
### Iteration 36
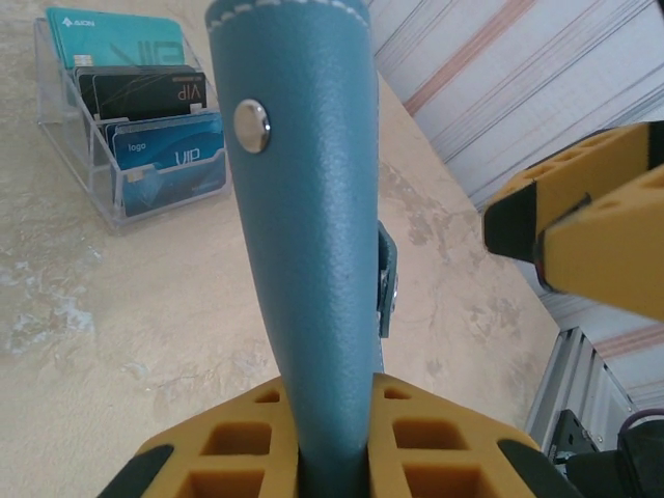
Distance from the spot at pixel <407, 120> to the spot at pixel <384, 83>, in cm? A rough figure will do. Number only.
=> 8
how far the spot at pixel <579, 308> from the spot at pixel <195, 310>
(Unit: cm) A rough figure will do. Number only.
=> 64
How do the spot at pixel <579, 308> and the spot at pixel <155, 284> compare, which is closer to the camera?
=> spot at pixel <155, 284>
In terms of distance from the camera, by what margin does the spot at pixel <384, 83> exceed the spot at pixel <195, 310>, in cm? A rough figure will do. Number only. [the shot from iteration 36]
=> 39
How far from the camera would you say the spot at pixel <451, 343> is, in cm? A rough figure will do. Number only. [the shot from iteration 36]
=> 43

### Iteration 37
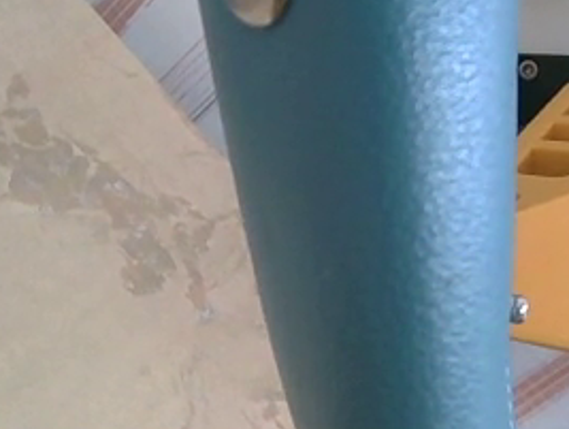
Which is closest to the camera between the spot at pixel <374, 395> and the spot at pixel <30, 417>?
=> spot at pixel <374, 395>
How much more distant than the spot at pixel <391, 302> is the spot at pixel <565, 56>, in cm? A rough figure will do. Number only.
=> 14

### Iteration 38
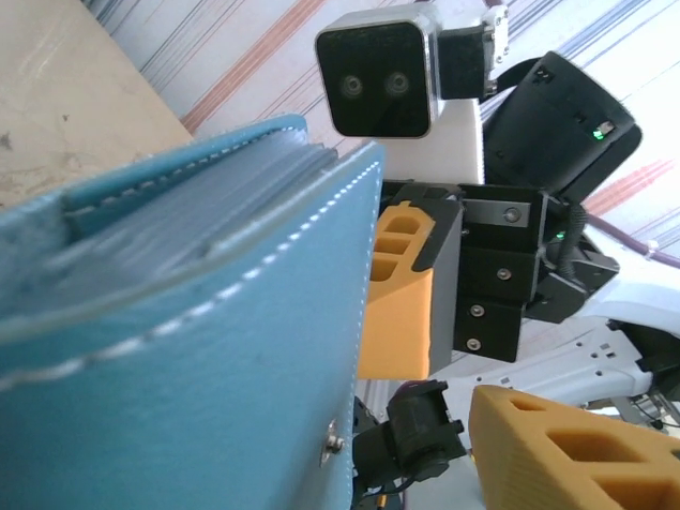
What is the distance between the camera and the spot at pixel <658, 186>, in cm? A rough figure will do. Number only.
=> 66
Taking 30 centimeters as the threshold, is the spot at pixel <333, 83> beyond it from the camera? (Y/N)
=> N
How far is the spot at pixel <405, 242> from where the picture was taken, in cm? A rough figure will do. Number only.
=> 13
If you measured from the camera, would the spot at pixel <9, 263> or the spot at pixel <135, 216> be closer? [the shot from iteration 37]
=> spot at pixel <9, 263>
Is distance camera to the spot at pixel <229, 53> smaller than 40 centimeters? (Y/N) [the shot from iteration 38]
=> N
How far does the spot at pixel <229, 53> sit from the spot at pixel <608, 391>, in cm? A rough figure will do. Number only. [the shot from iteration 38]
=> 71
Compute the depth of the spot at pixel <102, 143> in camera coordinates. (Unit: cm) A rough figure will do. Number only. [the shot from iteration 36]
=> 24
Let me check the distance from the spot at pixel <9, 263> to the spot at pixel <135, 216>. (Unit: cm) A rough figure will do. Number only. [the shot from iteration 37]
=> 12
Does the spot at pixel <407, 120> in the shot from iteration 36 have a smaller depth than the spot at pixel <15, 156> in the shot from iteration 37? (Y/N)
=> N
